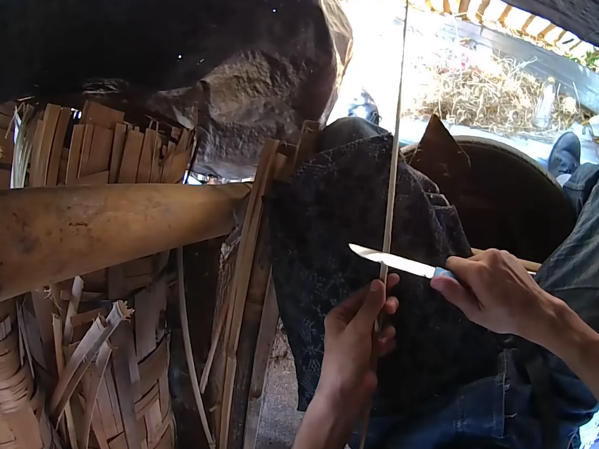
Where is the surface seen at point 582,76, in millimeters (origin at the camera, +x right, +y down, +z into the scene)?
(915, -507, 642)

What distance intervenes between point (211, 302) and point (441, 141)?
53.3 centimetres

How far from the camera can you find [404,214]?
351mm

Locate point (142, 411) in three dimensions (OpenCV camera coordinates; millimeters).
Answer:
(-284, 309, 417)

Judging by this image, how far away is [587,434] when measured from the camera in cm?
31.1

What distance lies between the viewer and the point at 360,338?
10.72 inches

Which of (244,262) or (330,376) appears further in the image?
(244,262)

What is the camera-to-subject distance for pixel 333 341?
288 millimetres

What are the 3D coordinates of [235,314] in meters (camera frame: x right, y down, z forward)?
(-0.114, 0.153, 0.523)

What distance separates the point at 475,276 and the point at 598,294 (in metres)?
0.201

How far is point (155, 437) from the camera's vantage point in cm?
45.9

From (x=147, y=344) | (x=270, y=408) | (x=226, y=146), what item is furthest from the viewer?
(x=226, y=146)

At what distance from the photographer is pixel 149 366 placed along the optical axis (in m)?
0.449

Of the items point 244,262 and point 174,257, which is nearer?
point 244,262

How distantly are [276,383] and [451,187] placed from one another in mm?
493

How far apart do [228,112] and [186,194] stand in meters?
0.389

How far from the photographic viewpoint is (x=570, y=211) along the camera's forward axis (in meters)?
0.477

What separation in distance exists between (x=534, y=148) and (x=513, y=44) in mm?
369

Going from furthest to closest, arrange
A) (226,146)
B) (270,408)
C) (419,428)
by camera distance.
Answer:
(226,146), (270,408), (419,428)

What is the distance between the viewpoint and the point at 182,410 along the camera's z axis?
62.9 centimetres

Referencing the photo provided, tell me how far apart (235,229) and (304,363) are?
0.221 metres

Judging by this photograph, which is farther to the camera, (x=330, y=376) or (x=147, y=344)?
(x=147, y=344)

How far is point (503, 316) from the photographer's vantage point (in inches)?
9.90
